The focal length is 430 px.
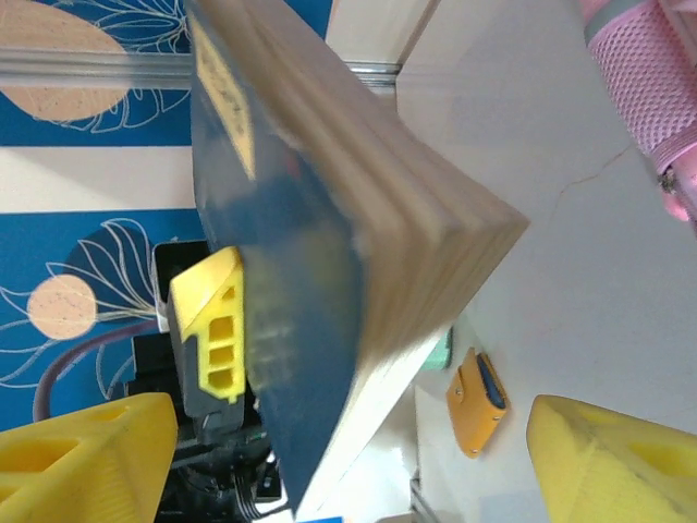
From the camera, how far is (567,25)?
1.029ft

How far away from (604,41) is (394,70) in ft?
1.913

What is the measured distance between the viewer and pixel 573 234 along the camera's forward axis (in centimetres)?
31.8

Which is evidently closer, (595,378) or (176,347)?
(176,347)

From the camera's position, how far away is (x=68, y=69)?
674 mm

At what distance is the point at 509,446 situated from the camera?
0.418 meters

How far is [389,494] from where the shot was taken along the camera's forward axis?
74.4 cm

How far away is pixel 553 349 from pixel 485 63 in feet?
0.959

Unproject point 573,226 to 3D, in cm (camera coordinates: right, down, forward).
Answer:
(16.9, -2.6, 31.7)

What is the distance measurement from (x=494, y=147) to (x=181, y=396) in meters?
0.364

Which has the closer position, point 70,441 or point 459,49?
point 70,441

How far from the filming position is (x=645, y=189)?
0.829ft

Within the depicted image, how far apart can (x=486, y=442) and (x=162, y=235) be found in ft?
1.863

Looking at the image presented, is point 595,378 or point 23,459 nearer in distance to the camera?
point 23,459

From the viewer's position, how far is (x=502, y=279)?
42.3 cm

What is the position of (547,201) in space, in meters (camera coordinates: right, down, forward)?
(0.164, -0.049, 0.347)

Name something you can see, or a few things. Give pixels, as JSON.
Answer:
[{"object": "book", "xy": [294, 251]}]

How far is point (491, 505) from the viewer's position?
45.4cm
